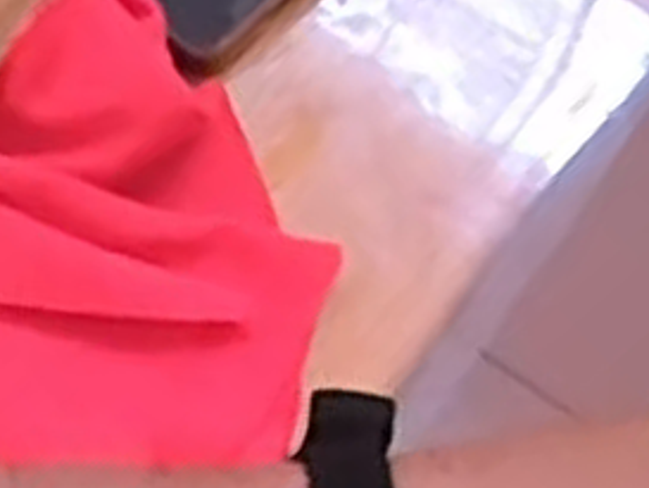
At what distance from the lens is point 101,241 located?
0.416 metres

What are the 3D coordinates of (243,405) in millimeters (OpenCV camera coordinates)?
(-21, 42, 418)

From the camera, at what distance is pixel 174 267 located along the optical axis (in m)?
0.422

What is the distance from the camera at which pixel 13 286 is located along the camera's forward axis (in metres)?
0.408

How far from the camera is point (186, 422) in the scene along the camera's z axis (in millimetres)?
414

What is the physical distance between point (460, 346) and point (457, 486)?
0.121 metres

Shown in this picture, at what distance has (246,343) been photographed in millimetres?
425

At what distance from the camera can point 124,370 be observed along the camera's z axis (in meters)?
0.414

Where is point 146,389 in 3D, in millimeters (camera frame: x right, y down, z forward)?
(-46, 38, 414)

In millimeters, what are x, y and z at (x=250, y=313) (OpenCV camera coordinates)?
(-20, 18, 428)

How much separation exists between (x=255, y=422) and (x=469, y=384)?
0.225 ft

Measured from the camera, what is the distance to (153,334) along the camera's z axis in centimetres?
41.7

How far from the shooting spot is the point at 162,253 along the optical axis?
0.422 m

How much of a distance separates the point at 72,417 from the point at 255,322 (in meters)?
0.055

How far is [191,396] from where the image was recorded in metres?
0.416
